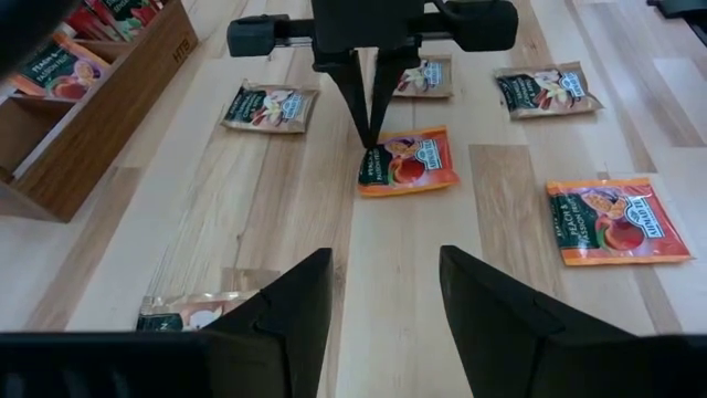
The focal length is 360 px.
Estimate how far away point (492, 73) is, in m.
0.33
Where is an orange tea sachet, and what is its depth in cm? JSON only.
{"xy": [614, 230], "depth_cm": 23.1}
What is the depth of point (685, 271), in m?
0.22
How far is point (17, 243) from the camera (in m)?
0.26
